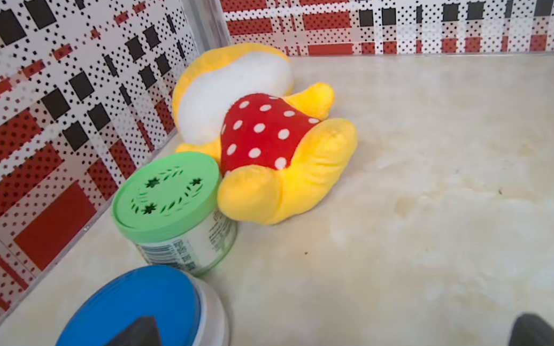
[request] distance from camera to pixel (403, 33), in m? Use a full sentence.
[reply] The camera sees pixel (403, 33) at a depth of 0.453 meters.
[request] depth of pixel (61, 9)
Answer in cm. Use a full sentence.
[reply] Measured from the camera, pixel (61, 9) is 34.9 centimeters away.
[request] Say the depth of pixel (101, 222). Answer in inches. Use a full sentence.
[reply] The camera is separated from pixel (101, 222) by 12.9 inches.
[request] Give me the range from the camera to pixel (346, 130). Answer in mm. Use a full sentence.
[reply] Looking through the camera, pixel (346, 130) is about 236 millimeters away.
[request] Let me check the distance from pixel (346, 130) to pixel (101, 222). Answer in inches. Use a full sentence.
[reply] The distance separating pixel (346, 130) and pixel (101, 222) is roughly 8.6 inches.
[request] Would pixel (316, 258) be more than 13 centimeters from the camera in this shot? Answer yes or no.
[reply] Yes
